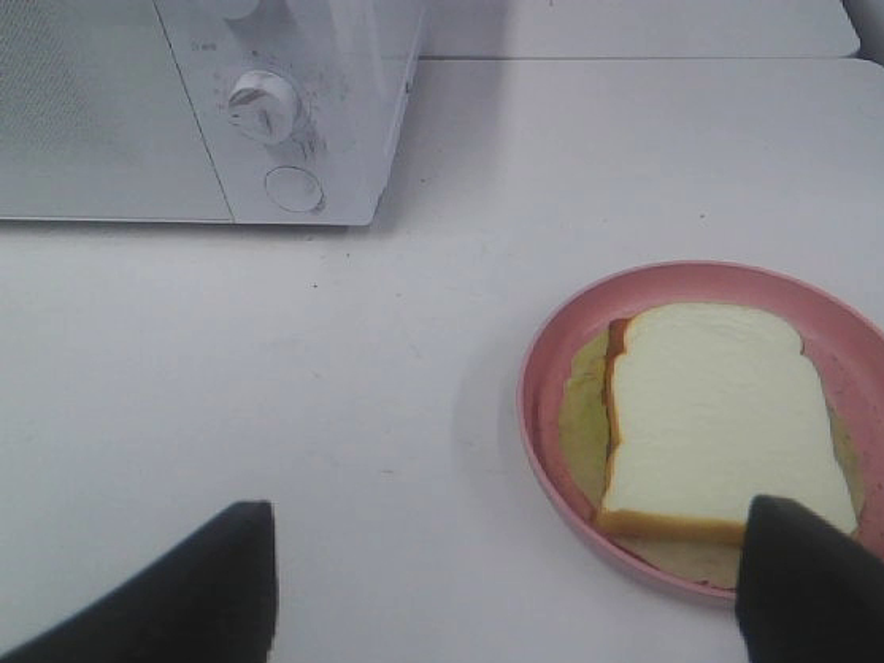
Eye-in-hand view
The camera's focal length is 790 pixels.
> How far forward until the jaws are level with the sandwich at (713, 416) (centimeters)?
Roughly 23.3 centimeters.
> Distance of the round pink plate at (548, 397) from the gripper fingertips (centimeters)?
Roughly 30.3 centimeters.
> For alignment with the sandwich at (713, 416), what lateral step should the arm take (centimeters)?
10.1 centimeters to the right.
